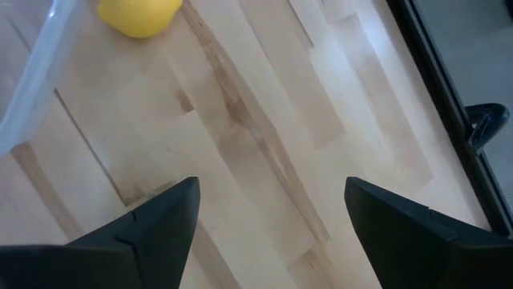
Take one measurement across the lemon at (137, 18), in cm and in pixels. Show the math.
True size ≈ 5.0 cm
Edge pixels: (101, 18), (171, 18)
Apparent size = 171 - 101 = 70 px
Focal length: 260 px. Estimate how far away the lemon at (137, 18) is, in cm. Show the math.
Depth = focal length · true size / apparent size = 260 · 5.0 / 70 = 18.6 cm
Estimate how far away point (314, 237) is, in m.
0.263
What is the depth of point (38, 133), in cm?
19.1
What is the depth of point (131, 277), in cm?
5.6
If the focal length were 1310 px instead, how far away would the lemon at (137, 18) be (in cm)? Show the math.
Depth = focal length · true size / apparent size = 1310 · 5.0 / 70 = 93.6 cm
